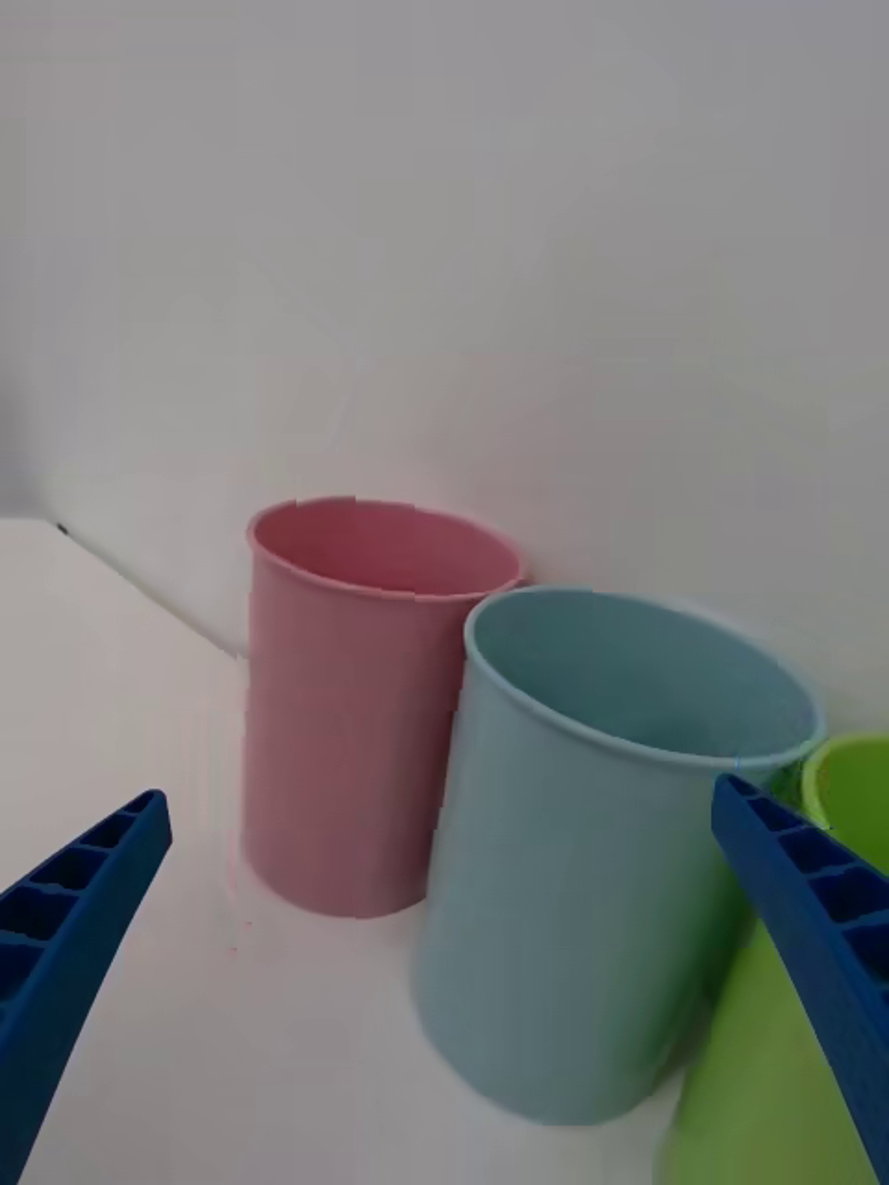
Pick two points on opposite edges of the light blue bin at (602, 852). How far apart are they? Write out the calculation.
Real span ~ 26.5 cm
Edges: (476, 1089), (673, 611)
Span in pixels = sqrt((673 - 476)**2 + (1089 - 611)**2) = 517 px
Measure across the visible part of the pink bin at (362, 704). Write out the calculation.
Real span ~ 26.7 cm
Edges: (378, 917), (388, 503)
Span in pixels = sqrt((388 - 378)**2 + (917 - 503)**2) = 414 px
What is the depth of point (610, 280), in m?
0.389
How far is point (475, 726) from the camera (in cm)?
31.8
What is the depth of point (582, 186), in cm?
38.7
